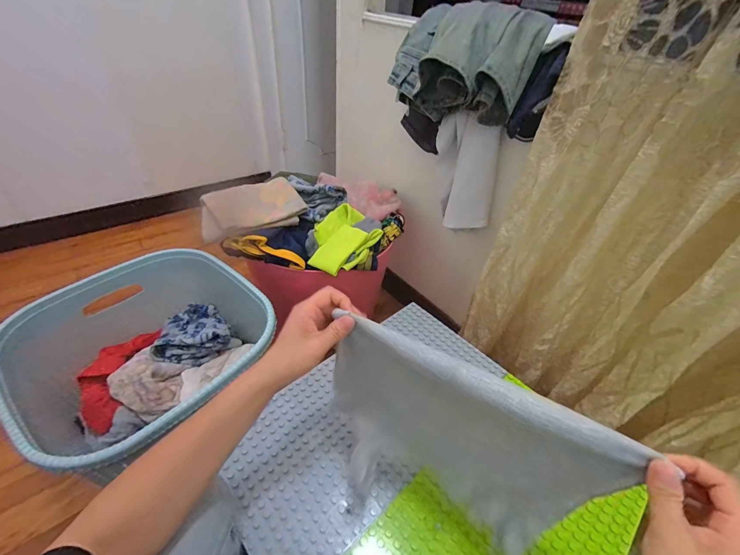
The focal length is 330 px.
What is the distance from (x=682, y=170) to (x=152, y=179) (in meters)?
1.715

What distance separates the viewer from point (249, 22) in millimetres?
1358

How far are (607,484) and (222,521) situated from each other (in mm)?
406

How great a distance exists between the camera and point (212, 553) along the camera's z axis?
365 millimetres

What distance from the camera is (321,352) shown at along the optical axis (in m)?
0.368

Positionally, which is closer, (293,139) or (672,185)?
(672,185)

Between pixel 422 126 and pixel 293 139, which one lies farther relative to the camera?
pixel 293 139

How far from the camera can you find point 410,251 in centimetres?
110.2

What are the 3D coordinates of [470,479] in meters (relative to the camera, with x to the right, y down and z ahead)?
(0.116, 0.233, 0.382)

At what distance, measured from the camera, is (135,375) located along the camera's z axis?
0.674 metres

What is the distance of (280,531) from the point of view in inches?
17.66

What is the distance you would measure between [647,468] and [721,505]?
43mm

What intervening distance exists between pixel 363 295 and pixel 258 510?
47.9 centimetres

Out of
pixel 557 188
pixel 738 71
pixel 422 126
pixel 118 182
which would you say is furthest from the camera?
pixel 118 182

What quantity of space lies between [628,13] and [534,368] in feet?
2.139

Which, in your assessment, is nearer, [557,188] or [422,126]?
[557,188]

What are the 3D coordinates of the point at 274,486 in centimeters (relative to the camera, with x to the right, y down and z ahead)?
(-14.0, 30.5, 48.4)

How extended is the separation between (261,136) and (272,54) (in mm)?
361

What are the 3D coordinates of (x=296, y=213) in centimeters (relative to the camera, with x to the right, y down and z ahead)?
(-18.0, -15.9, 81.5)

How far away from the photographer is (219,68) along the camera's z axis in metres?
1.495

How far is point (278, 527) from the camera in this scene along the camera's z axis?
0.451 m

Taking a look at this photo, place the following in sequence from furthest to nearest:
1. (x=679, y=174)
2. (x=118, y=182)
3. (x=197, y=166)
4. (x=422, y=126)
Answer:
(x=197, y=166)
(x=118, y=182)
(x=422, y=126)
(x=679, y=174)

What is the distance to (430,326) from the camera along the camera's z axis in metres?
0.733
